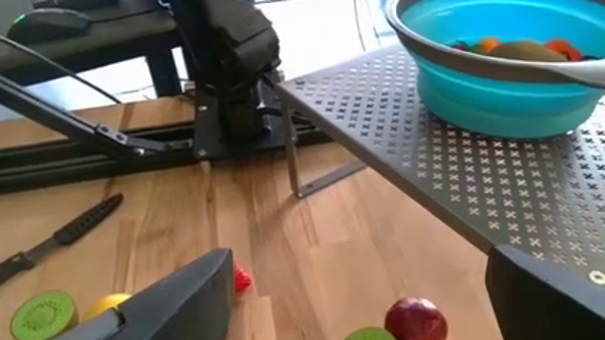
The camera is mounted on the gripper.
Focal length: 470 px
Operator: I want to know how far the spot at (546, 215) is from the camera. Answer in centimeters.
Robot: 28.3 centimeters or so.
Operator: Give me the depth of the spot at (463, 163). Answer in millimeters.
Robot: It's about 330 millimeters away.
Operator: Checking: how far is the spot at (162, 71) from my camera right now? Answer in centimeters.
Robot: Around 86.3 centimeters.
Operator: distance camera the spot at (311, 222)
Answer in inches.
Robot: I'd estimate 19.2 inches.
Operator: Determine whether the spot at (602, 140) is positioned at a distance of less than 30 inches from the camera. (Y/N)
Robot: Y
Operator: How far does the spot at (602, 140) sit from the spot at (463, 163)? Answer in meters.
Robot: Somewhere around 0.111 meters.
